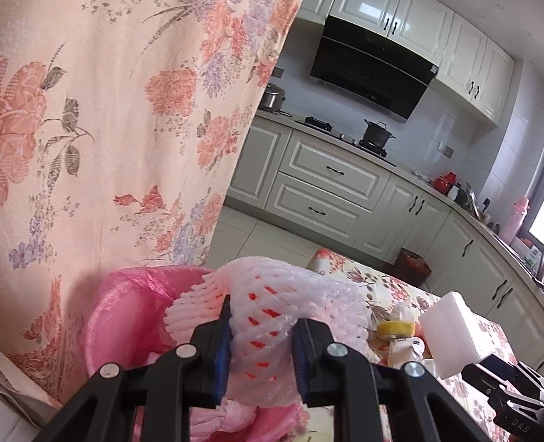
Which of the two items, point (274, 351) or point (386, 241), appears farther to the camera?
point (386, 241)

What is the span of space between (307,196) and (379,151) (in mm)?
661

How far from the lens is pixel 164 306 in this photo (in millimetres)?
324

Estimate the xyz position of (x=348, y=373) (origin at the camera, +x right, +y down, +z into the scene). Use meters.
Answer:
(0.023, 0.044, 0.064)

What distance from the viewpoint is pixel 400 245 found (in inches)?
70.99

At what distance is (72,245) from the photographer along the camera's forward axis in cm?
21.1

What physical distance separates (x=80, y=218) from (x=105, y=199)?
41 millimetres

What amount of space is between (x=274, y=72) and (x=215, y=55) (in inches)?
76.66

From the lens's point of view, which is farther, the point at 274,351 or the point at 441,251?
the point at 441,251

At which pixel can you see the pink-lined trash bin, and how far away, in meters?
(114, 320), 0.239 meters

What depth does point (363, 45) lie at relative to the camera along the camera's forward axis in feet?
4.979

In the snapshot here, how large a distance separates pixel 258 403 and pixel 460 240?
1.809 m

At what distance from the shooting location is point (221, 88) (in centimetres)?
41.2

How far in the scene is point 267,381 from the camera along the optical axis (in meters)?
0.096

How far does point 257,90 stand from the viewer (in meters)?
0.567

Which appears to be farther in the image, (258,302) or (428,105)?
(428,105)

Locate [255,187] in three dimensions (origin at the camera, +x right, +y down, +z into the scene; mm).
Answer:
(-116, -247, 1865)

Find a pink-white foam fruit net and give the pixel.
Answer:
(276, 303)

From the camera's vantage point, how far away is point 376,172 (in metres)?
1.647
